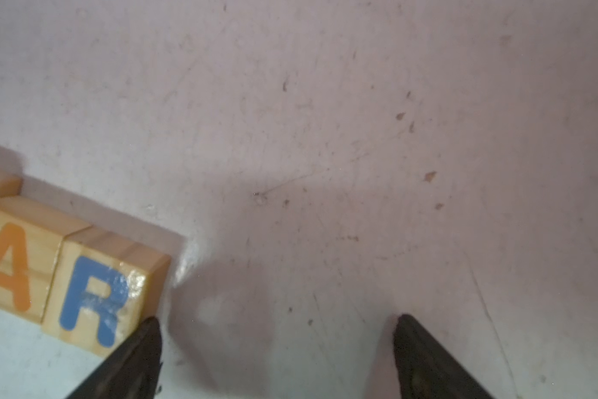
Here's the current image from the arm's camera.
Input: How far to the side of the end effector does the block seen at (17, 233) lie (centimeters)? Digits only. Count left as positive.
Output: 8.6
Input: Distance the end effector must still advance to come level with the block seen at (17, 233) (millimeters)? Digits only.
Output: 11
